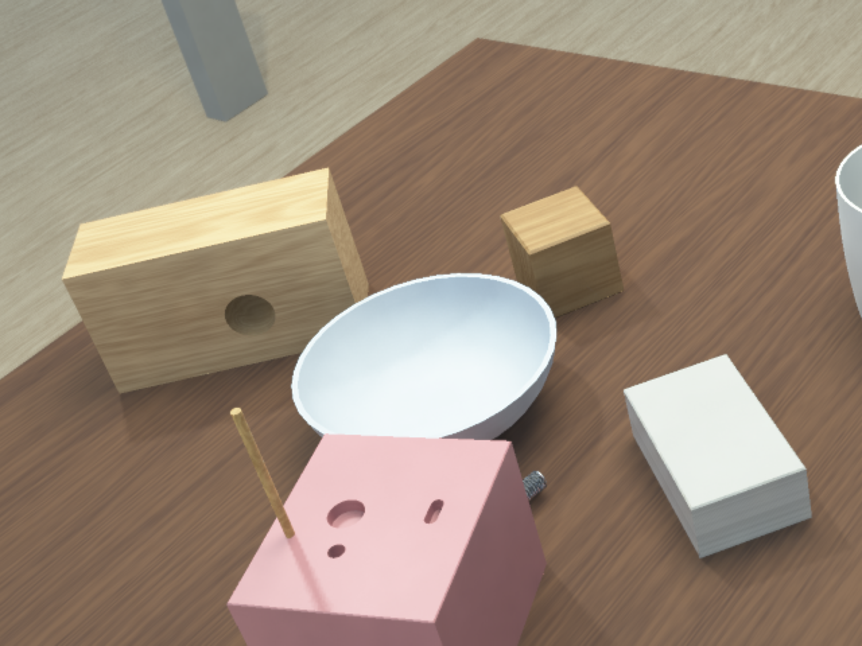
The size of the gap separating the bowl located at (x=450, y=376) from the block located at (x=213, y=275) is 0.024 m.
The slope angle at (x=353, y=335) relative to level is 63°.
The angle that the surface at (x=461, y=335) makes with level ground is 41°.
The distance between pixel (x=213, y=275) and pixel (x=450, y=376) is 0.142 m.
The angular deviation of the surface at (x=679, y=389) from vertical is 90°.
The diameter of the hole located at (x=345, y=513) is 0.016 m.
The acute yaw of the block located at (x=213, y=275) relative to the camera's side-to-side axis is 2°.
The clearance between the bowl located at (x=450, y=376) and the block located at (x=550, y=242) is 0.016 m.
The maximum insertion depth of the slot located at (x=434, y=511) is 0.005 m.
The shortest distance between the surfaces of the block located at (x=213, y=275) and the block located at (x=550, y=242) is 0.090 m.
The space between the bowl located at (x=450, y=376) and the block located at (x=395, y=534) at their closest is 0.029 m.
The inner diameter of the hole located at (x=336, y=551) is 0.007 m.
